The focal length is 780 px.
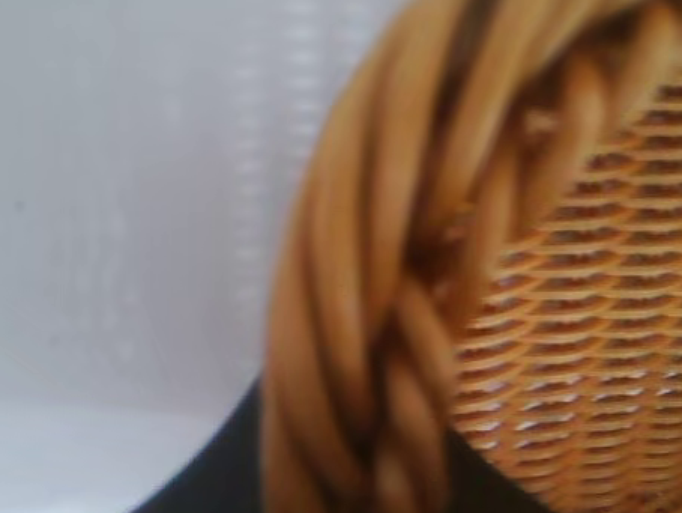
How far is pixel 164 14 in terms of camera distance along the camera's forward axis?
163mm

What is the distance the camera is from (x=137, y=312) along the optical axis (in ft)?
0.625

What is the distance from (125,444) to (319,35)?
4.57 inches

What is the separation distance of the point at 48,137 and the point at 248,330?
0.225ft

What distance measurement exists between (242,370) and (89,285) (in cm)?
4.7

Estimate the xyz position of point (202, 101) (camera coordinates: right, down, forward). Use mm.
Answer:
(-31, -35, 173)

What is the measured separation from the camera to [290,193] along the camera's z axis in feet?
0.620

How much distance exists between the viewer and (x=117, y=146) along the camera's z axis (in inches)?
6.78

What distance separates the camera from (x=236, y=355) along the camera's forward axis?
0.204m

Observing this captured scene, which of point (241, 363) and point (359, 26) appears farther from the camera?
point (241, 363)

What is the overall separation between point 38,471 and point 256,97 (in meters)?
0.112

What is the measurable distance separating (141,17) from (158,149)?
2.9cm

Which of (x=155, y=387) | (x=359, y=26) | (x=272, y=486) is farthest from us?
(x=155, y=387)

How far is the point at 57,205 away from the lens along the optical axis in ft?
0.570

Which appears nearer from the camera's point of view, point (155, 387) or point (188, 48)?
point (188, 48)

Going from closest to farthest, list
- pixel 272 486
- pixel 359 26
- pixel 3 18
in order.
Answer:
pixel 272 486 → pixel 3 18 → pixel 359 26

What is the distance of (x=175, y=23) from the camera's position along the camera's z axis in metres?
0.165

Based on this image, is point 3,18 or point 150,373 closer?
point 3,18

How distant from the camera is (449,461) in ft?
0.287

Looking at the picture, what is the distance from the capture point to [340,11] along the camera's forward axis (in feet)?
0.570

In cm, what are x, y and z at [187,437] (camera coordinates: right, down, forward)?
(-4.2, 4.9, 21.0)

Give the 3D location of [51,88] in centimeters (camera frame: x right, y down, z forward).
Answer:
(-6.0, -3.5, 16.3)
